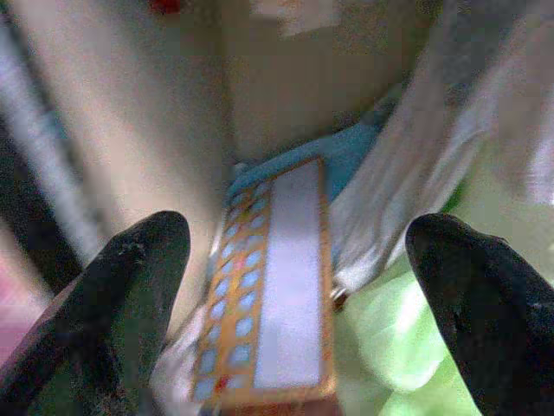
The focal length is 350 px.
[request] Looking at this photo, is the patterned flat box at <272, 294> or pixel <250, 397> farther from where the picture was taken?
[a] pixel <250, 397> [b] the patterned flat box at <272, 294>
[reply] b
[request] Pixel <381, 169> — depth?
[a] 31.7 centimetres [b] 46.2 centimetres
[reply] b
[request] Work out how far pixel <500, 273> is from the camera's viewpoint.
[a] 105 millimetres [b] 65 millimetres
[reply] b
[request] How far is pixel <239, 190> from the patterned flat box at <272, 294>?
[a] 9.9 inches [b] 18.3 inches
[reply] a
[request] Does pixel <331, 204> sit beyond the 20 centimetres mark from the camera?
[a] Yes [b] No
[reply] a
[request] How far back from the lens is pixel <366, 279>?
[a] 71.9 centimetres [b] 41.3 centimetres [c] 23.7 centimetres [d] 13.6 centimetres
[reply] b
